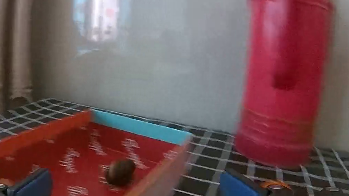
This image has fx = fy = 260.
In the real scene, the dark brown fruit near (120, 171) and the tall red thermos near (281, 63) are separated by ten inches, point to point.
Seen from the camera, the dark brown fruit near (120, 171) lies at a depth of twelve inches.
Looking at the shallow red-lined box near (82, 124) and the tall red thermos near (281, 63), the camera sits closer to the tall red thermos.
